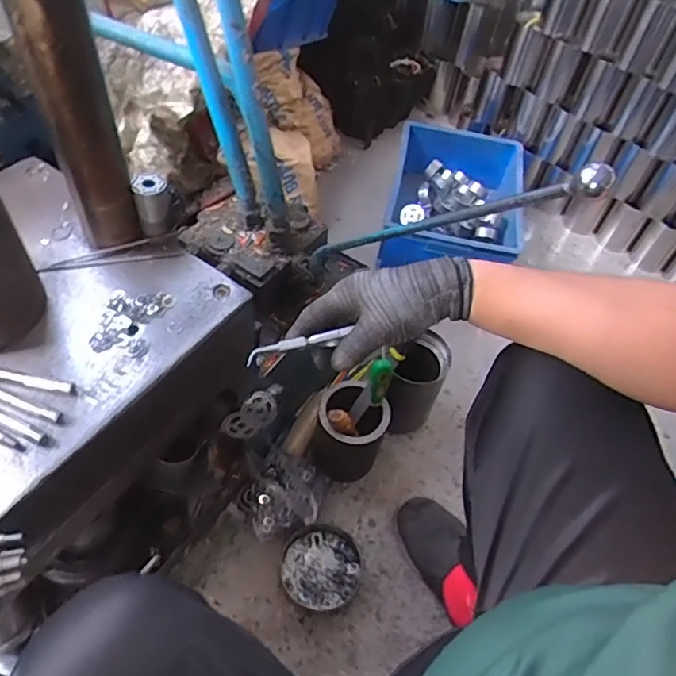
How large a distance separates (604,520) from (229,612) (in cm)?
57.8

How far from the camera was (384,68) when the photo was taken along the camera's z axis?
156.4 cm

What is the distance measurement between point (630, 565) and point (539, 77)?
1.166 m

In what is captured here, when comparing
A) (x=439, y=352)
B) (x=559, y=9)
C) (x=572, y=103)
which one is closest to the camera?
(x=439, y=352)

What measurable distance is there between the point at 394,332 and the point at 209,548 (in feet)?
1.862

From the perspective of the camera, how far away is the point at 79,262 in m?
0.640

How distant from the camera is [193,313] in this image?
0.610 meters

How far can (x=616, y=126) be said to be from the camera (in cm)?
124.3

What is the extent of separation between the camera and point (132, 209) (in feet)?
2.075

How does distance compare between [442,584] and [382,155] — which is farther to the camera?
[382,155]

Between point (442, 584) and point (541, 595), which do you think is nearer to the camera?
point (541, 595)

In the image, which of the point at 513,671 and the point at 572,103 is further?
the point at 572,103

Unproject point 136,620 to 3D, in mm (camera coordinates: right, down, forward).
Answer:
(-139, 196, 391)

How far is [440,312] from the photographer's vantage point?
0.504 meters

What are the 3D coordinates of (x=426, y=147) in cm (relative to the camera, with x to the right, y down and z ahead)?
(22.4, -48.1, 143.0)

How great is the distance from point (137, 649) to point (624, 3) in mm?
1286

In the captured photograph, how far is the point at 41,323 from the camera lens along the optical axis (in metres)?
0.584

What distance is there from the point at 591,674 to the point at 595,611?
2.43 inches

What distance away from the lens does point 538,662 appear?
335 millimetres

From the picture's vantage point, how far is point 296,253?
814mm

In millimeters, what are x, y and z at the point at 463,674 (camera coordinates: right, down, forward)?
(81, 216, 363)

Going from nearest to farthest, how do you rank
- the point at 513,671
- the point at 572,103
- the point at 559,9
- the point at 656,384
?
the point at 513,671 < the point at 656,384 < the point at 559,9 < the point at 572,103
